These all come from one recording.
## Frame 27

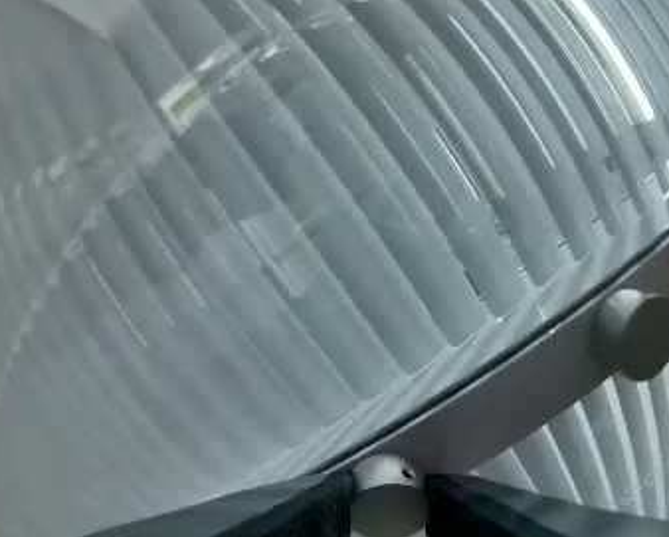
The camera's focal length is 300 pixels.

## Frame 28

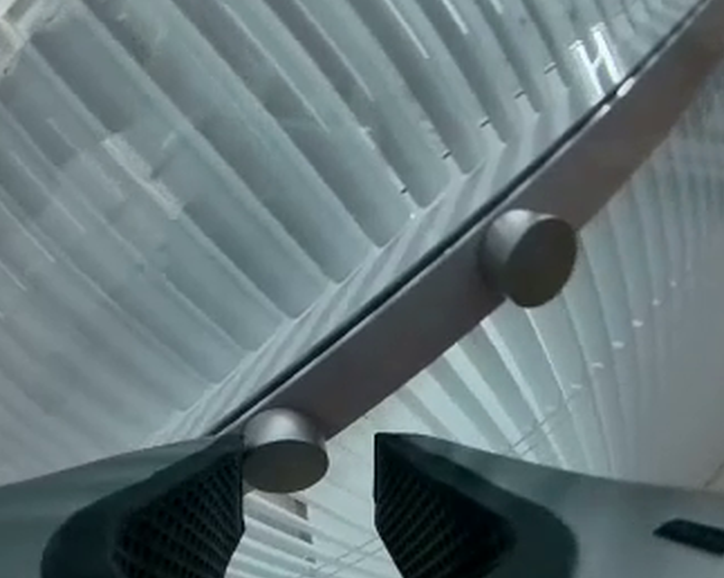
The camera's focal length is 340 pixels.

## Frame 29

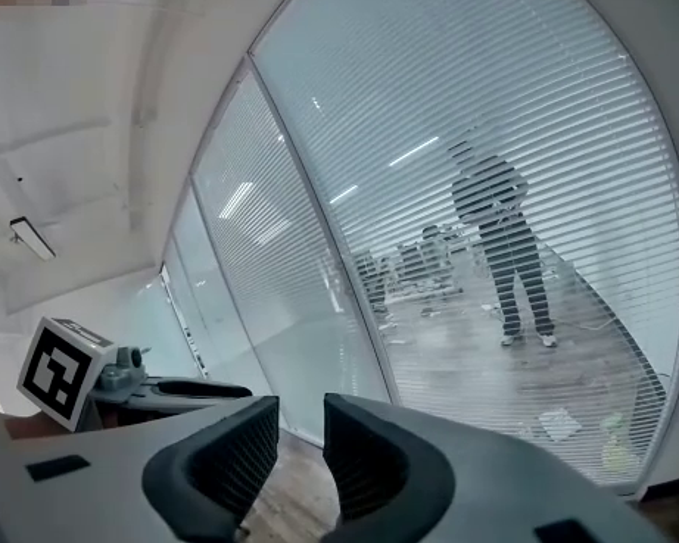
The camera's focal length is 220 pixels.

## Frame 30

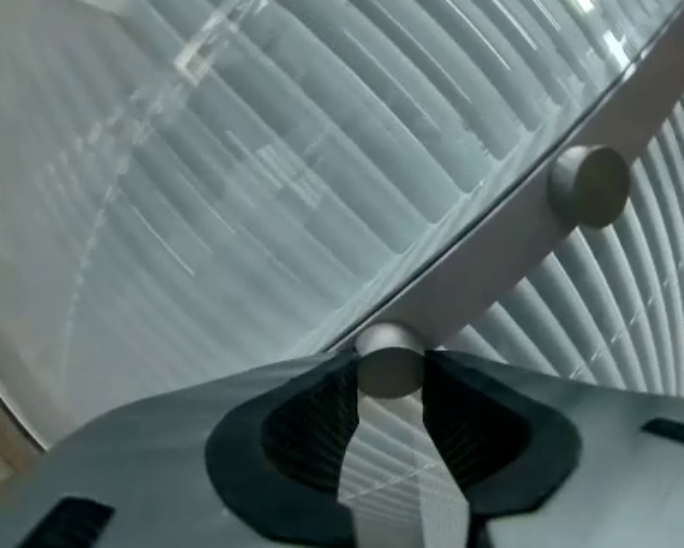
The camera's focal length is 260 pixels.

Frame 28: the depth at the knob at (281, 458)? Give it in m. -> 0.110 metres
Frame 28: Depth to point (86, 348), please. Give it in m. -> 0.110 metres
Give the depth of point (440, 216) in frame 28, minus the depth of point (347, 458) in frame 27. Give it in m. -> 0.026 metres
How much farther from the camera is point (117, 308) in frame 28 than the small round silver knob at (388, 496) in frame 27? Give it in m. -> 0.029 metres
